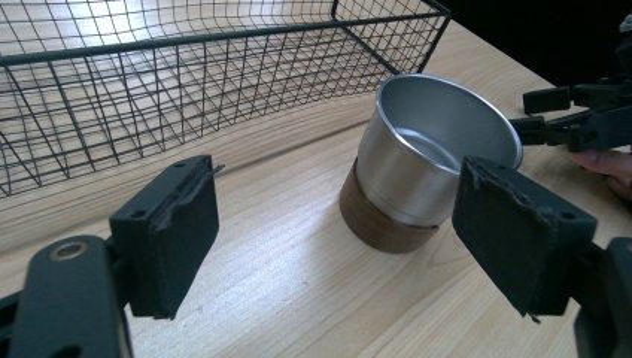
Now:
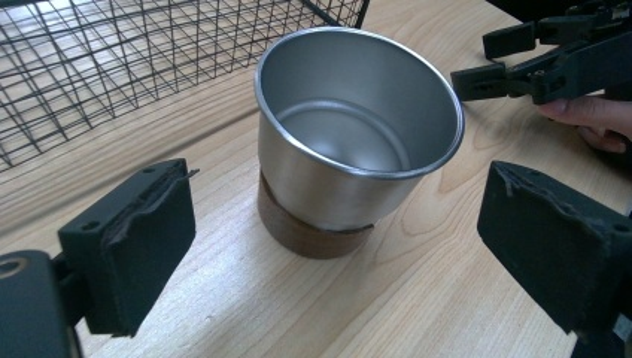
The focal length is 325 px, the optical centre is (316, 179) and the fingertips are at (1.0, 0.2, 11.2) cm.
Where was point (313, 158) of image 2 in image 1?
[417, 155]
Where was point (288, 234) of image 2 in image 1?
[369, 227]
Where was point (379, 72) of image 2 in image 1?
[452, 111]
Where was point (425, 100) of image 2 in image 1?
[488, 134]
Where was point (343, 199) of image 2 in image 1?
[425, 192]
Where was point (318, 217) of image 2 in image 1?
[400, 208]
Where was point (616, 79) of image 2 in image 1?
out of view
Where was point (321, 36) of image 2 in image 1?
[413, 80]
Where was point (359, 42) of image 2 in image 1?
[441, 88]
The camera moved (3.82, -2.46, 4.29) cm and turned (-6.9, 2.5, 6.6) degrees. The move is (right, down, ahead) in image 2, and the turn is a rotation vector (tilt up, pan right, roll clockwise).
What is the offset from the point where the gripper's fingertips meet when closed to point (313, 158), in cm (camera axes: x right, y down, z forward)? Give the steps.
Same point in image 1: (417, 155)
Lens distortion: small
With the camera's turn undone = (417, 155) rotated by (6.9, -2.5, -6.6) degrees = (398, 105)
Parallax in x = 398 - 313 = 85 px
Pixels from centre = 398 - 316 = 82 px
Depth = (focal length * move right - pixels from centre * move ahead) / parallax = (325 * 3.82 - 82 * 4.29) / 85 = (1241.5 - 351.78) / 85 = 889.72 / 85 = 10.5 cm
Right of the camera = (x - centre x) * depth / focal length = (313 - 316) * 10.5 / 325 = -0.1 cm
Down from the camera = (y - centre y) * depth / focal length = (158 - 179) * 10.5 / 325 = -0.7 cm
Offset = (right, down, depth) - fingertips = (-0.1, -0.7, 10.5) - (1.0, 0.2, 11.2) = (-1.1, -0.9, -0.7) cm
Between the fingers? maybe
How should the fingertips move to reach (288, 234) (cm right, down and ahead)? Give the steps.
Same point in image 1: (369, 227)
Lens distortion: small
With the camera's turn undone = (369, 227) rotated by (6.9, -2.5, -6.6) degrees = (357, 182)
Parallax in x = 357 - 288 = 69 px
Pixels from centre = 357 - 316 = 41 px
Depth = (focal length * move right - pixels from centre * move ahead) / parallax = (325 * 3.82 - 41 * 4.29) / 69 = (1241.5 - 175.89) / 69 = 1065.61 / 69 = 15.4 cm
Right of the camera = (x - centre x) * depth / focal length = (288 - 316) * 15.4 / 325 = -1.3 cm
Down from the camera = (y - centre y) * depth / focal length = (234 - 179) * 15.4 / 325 = 2.6 cm
Offset = (right, down, depth) - fingertips = (-1.3, 2.6, 15.4) - (1.0, 0.2, 11.2) = (-2.3, 2.4, 4.2) cm
Between the fingers? no
